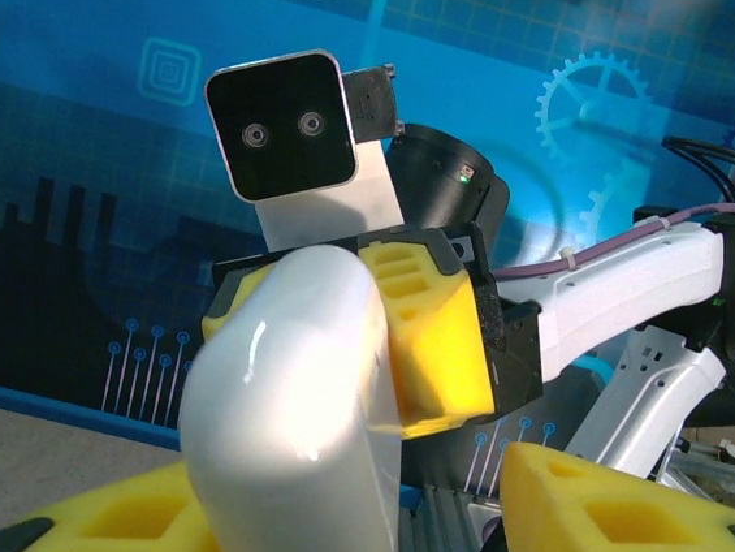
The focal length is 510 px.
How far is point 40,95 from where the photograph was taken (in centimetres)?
67.5

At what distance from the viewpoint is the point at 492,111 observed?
66.3 centimetres

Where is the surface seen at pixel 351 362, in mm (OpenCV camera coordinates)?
(-2, 11, 62)

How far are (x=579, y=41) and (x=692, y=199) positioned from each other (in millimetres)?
262

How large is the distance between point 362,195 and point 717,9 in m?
0.718

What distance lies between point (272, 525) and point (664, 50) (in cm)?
78.5

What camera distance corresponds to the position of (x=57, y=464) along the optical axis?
57.6 centimetres

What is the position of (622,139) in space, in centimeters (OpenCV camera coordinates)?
(33.9, -18.1, 66.4)

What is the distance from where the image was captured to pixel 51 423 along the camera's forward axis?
0.652 meters

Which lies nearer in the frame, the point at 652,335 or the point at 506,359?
the point at 506,359

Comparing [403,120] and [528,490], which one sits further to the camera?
[403,120]

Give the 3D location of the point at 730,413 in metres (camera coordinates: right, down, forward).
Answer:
(0.626, 0.237, 0.846)

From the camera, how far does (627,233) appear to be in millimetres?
359

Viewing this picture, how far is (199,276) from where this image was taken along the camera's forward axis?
0.700 meters

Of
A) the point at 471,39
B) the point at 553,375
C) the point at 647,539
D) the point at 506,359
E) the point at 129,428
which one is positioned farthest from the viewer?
the point at 129,428

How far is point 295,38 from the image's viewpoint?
657mm

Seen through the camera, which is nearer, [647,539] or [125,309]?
[647,539]

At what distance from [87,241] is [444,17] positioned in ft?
1.839

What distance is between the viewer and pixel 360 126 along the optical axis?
0.169m

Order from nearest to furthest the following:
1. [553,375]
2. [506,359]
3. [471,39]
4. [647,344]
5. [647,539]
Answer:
[647,539]
[506,359]
[553,375]
[647,344]
[471,39]

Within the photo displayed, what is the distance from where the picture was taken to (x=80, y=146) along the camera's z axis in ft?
2.238

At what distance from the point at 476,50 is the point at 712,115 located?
32.7 cm

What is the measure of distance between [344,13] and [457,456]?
0.619 metres
